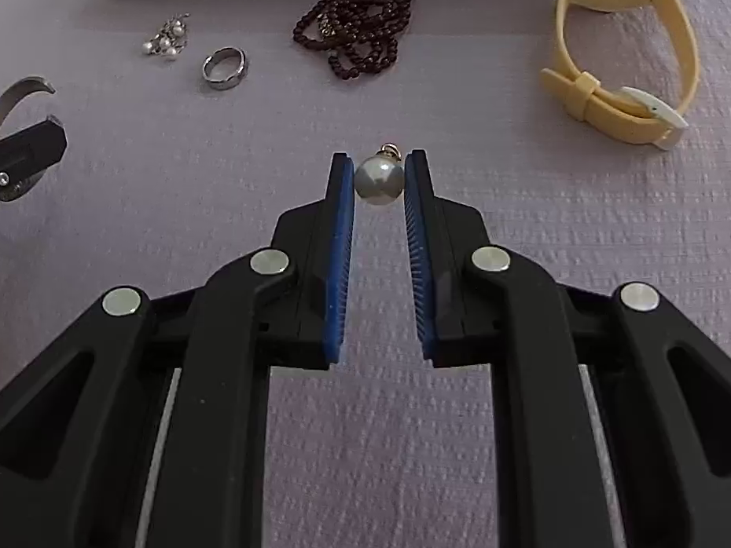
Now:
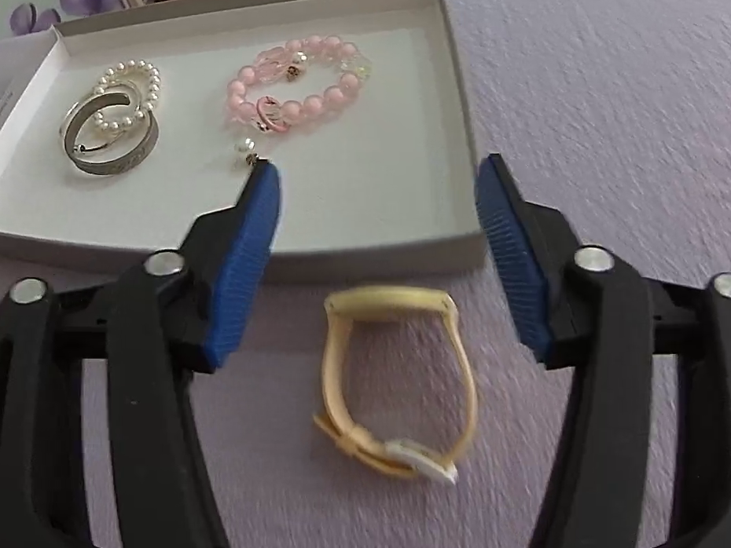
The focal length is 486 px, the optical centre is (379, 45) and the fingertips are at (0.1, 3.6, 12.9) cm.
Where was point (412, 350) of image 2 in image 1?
[619, 37]
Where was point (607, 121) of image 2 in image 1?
out of view
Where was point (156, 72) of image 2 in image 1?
out of view
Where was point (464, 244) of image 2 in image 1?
out of view
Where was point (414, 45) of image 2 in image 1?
out of view
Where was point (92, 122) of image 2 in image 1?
out of view
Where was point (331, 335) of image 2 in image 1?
out of view
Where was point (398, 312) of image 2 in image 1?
out of view
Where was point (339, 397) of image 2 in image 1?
[569, 48]
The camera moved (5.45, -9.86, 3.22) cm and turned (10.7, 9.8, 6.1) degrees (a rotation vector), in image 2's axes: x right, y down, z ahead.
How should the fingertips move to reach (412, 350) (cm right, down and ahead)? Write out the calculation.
In image 1: (619, 37)
Lens distortion: too large to triangulate
Depth by eye ≈ 16.6 cm
Right of the camera ≈ 1.3 cm
Down from the camera ≈ 12.2 cm
Offset = (right, down, depth) - fingertips = (1.3, 12.2, 16.6) - (0.1, 3.6, 12.9) = (1.2, 8.6, 3.7) cm
Would the fingertips close on that exact spot? no
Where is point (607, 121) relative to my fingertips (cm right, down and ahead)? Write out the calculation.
In image 1: out of view, so can't triangulate
Depth by eye ≈ 24.1 cm
Right of the camera ≈ 12.4 cm
Down from the camera ≈ 4.1 cm
Offset = (right, down, depth) - fingertips = (12.4, 4.1, 24.1) - (0.1, 3.6, 12.9) = (12.3, 0.5, 11.2) cm
Would the fingertips close on that exact spot? no
